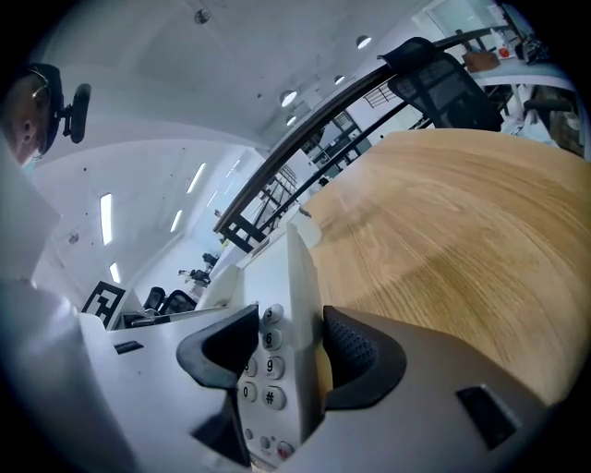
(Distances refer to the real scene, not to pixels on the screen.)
Distance (the spot at column 211, row 188, the spot at column 375, row 183): 5222 mm.
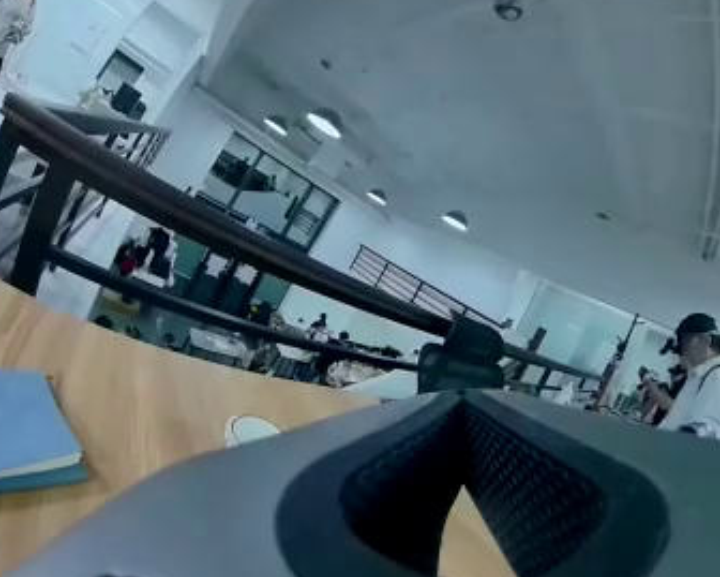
Distance (the spot at column 281, row 252, the spot at column 226, row 166): 5779 mm.
